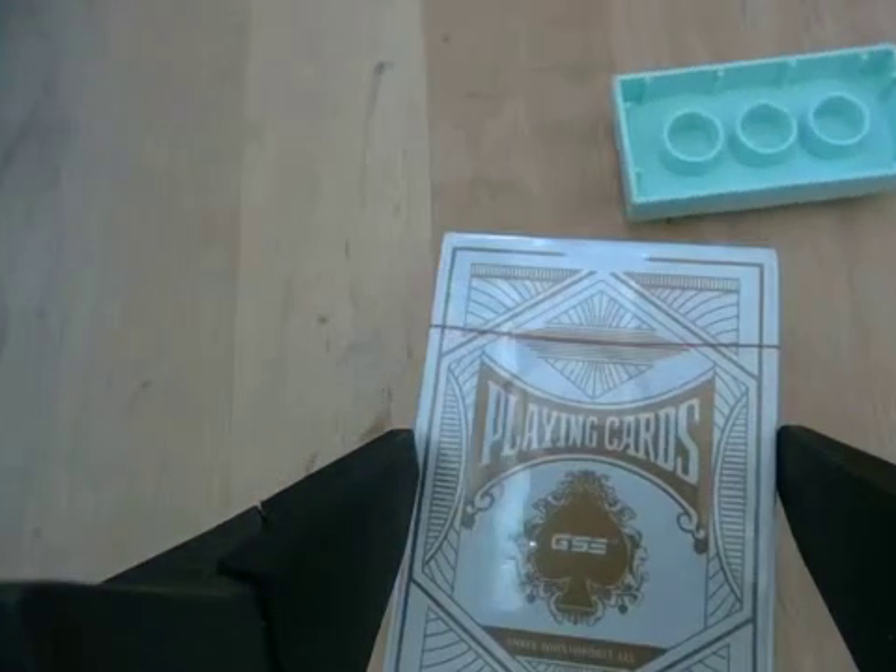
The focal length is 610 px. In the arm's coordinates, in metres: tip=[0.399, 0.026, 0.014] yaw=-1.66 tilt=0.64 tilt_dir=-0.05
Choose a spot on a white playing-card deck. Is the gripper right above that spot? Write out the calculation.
White playing-card deck: pixel (590, 465)
Spot straight below the gripper: (590, 448)
Gap right in the picture ≈ 0.000 m
Gap up in the picture ≈ -0.003 m
Picture right, in the arm's axes = (cos(yaw), sin(yaw)) = (cos(-1.66), sin(-1.66)) = (-0.089, -0.996)
Picture up, in the arm's axes = (-sin(yaw), cos(yaw)) = (0.996, -0.089)
Move = gap right · picture right + gap up · picture up = 0.000 · (-0.089, -0.996) + (-0.003) · (0.996, -0.089) = (-0.003, 0.000) m
New position = tip + move = (0.399, 0.026) + (-0.003, 0.000) = (0.396, 0.026) m
Length of the move = √((-0.003)² + 0.000²) = 0.003 m
Lined up (within 0.02 m)? 0.003 < 0.02, so yes
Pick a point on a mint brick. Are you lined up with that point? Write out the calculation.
Mint brick: pixel (775, 129)
Spot straight below the gripper: (590, 448)
Gap right in the picture ≈ 0.044 m
Gap up in the picture ≈ 0.070 m
Picture right, in the arm's axes = (cos(yaw), sin(yaw)) = (cos(-1.66), sin(-1.66)) = (-0.089, -0.996)
Picture up, in the arm's axes = (-sin(yaw), cos(yaw)) = (0.996, -0.089)
Move = gap right · picture right + gap up · picture up = 0.044 · (-0.089, -0.996) + 0.070 · (0.996, -0.089) = (0.066, -0.050) m
New position = tip + move = (0.399, 0.026) + (0.066, -0.050) = (0.465, -0.024) m
Length of the move = √(0.066² + (-0.050)²) = 0.083 m
Lined up (within 0.02 m)? 0.083 ≥ 0.02, so no
